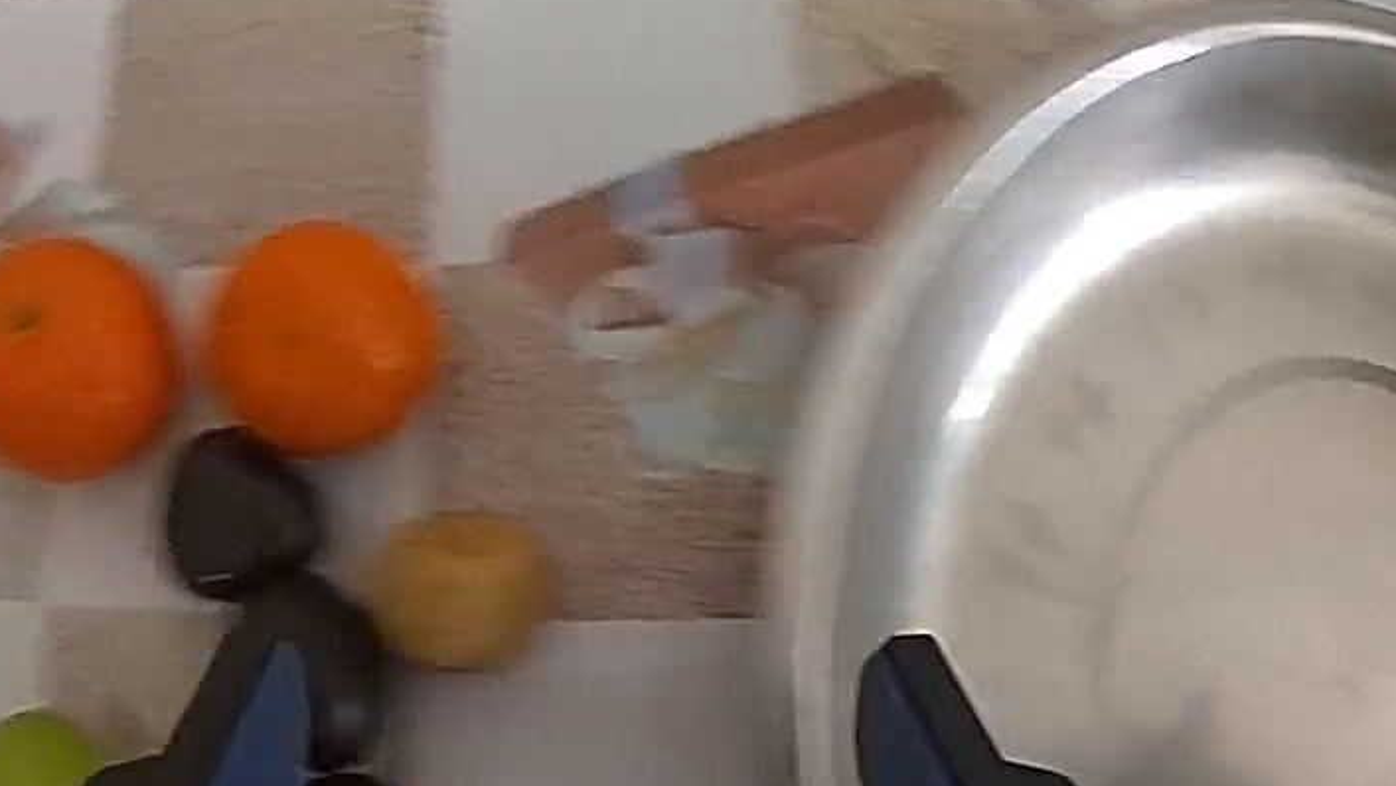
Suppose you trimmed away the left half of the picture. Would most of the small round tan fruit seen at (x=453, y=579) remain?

no

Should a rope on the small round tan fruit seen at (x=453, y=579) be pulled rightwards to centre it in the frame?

yes

